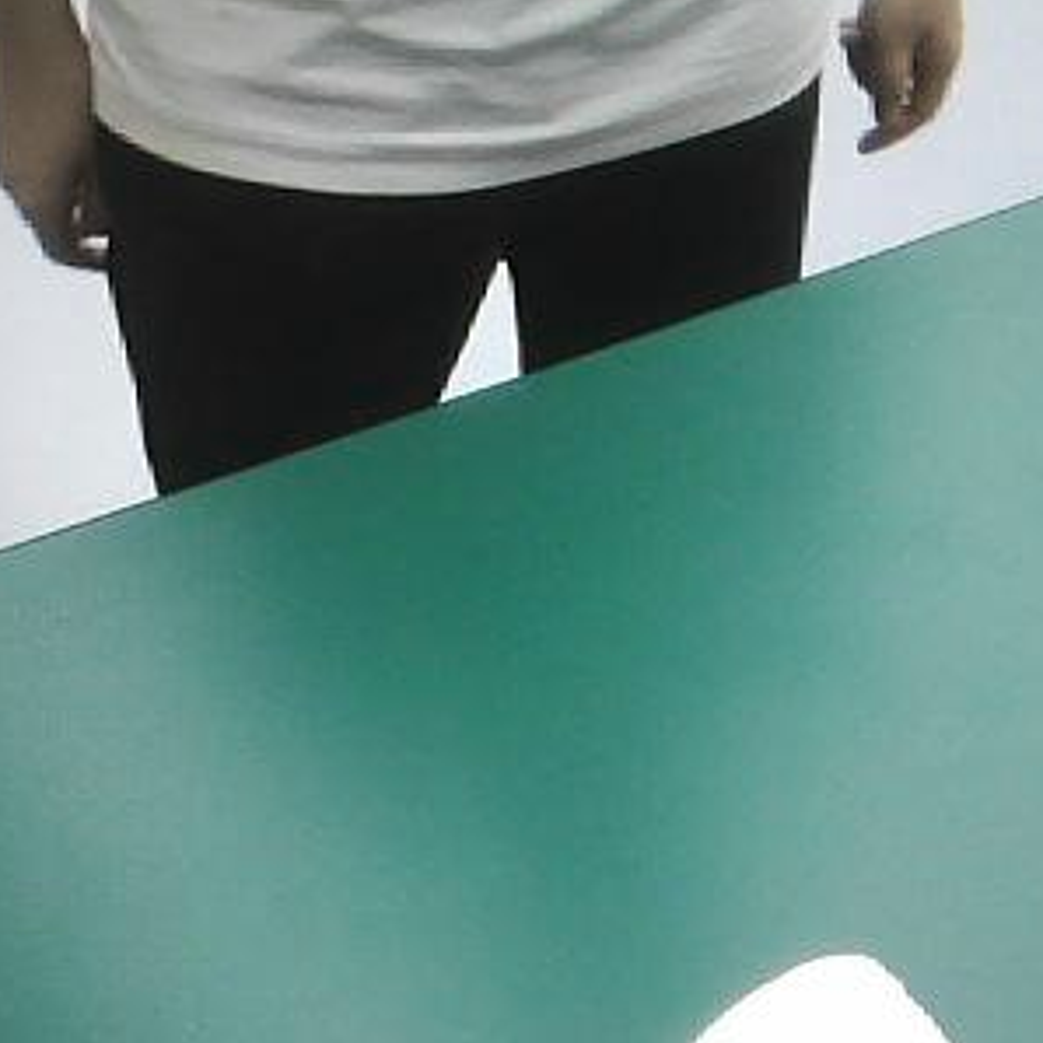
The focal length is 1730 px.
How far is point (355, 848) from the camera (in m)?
0.632
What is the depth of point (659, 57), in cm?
79.3
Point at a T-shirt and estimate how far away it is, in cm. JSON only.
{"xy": [281, 85], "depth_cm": 74.7}
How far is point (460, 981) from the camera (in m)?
0.595
